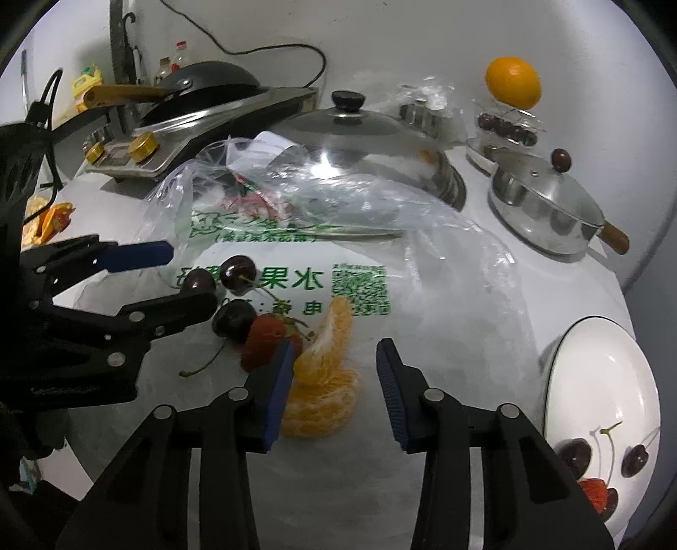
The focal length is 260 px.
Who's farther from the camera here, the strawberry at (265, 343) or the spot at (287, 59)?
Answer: spot at (287, 59)
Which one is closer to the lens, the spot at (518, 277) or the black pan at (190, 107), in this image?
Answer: spot at (518, 277)
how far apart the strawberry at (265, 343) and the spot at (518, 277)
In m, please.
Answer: 0.15
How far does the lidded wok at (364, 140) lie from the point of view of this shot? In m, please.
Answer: 0.25
